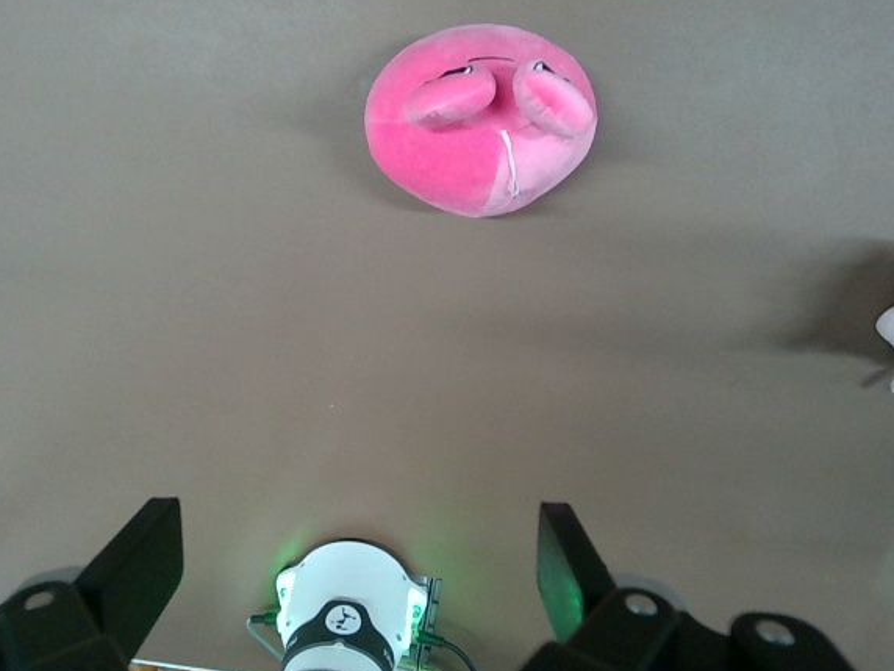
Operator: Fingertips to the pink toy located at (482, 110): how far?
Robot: About 32.9 centimetres.
